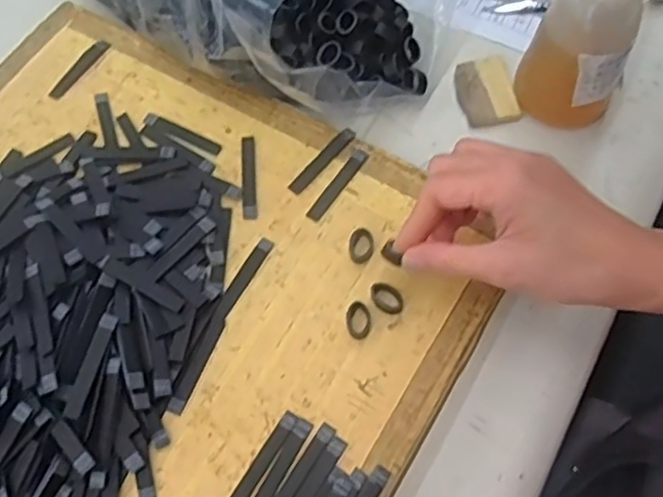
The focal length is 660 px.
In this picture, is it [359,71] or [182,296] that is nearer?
[182,296]

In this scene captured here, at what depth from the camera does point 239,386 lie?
38.5 centimetres

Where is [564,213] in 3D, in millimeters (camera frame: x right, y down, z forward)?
(118, -18, 335)

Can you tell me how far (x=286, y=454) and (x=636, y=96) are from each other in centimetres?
34.9

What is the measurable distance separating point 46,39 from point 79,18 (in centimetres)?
2.9

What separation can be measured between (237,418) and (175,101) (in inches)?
8.92

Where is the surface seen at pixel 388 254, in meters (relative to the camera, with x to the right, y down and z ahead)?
(0.034, 0.003, 0.390)

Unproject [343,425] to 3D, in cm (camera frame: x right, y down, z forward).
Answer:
(0.7, 10.0, 37.6)

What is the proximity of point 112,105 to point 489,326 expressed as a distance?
29.8 cm

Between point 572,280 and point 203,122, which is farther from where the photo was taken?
point 203,122

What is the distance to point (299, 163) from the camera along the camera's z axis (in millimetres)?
447

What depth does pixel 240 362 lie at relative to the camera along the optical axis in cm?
39.1

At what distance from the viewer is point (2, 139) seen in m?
0.46

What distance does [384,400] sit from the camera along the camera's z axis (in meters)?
0.38

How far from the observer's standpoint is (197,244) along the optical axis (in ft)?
1.37

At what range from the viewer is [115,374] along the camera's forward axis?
377 mm

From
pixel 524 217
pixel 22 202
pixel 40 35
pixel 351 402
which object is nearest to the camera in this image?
pixel 524 217

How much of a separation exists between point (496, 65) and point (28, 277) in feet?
1.13

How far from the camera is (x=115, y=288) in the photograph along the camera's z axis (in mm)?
395

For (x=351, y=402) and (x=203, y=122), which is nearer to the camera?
(x=351, y=402)

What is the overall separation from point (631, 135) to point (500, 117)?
9.0 cm

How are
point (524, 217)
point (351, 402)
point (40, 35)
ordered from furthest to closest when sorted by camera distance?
point (40, 35), point (351, 402), point (524, 217)

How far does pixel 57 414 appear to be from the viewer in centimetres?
36.3
